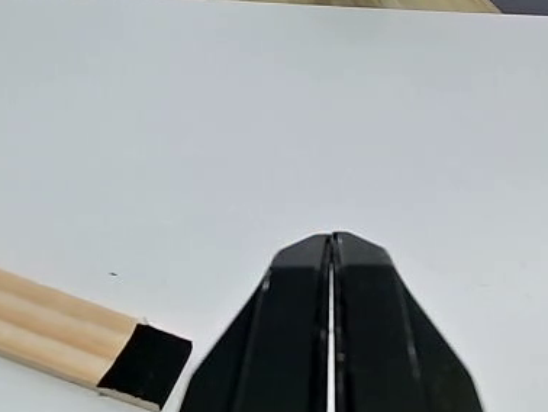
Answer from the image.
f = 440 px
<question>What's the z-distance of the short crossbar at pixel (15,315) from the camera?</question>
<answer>Around 16.2 centimeters</answer>
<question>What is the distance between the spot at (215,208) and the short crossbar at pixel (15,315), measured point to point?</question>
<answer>Around 8.4 centimeters</answer>
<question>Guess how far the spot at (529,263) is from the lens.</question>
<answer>Around 20.9 centimeters</answer>
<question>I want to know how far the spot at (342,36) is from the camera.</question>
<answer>Around 32.2 centimeters</answer>
